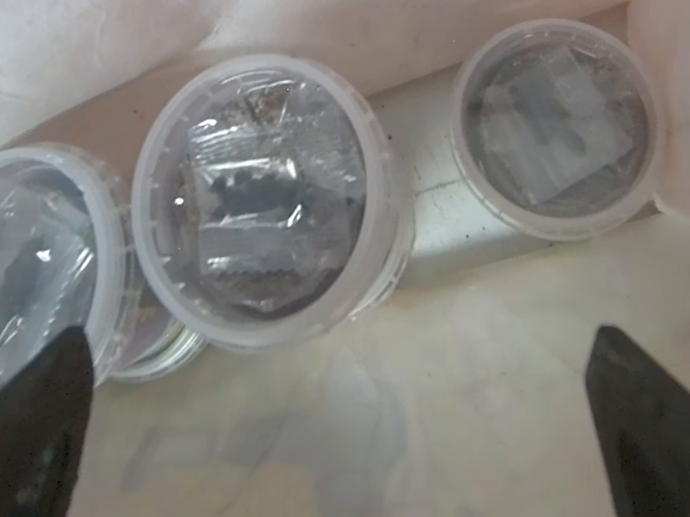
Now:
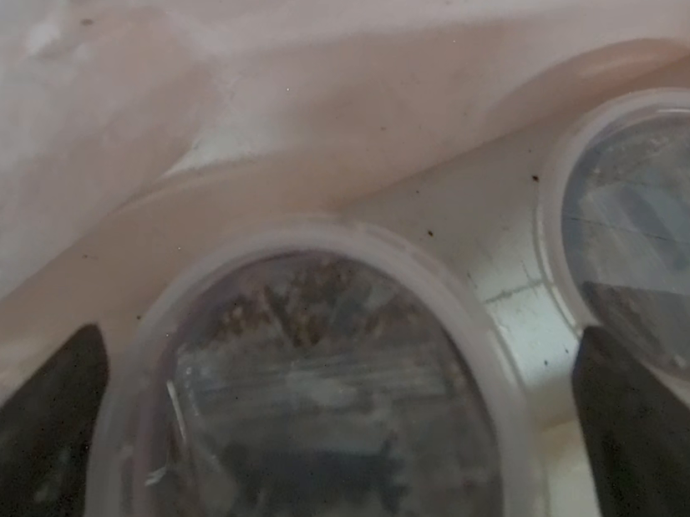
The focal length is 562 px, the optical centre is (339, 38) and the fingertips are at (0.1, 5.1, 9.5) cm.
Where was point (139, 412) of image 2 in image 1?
[163, 165]
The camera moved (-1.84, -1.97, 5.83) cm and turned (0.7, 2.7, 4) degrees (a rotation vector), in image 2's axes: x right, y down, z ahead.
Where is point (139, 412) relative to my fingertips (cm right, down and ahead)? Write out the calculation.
Same point in image 1: (163, 165)
Lens distortion: small
With the camera's turn undone = (163, 165) rotated by (-0.7, -2.7, -4) degrees = (143, 187)
Shift in y = 187 - 412 = -225 px
Pixels from centre = 187 - 38 = 149 px
Depth = (focal length · move down - pixels from centre · move ahead) / shift = (562 · (-1.97) - 149 · 5.83) / (-225) = (-1107.14 - 868.67) / (-225) = -1975.81 / (-225) = 8.8 cm
Right of the camera ≈ -3.1 cm
Down from the camera ≈ 5.5 cm
Offset = (right, down, depth) - fingertips = (-3.1, 5.5, 8.8) - (0.1, 5.1, 9.5) = (-3.2, 0.4, -0.7) cm
Between the fingers? maybe
